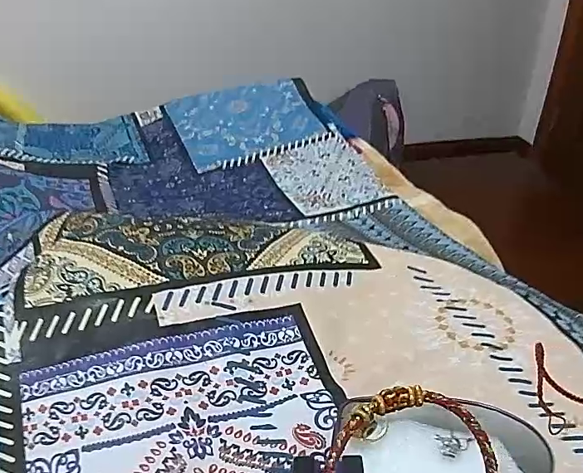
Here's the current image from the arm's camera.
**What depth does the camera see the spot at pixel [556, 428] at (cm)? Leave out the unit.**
23.0

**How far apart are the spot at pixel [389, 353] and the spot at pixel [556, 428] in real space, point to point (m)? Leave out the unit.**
0.105

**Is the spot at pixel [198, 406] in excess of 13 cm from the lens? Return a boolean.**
true

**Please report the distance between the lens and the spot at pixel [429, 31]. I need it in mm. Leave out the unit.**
1635

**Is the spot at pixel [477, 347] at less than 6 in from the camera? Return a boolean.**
false

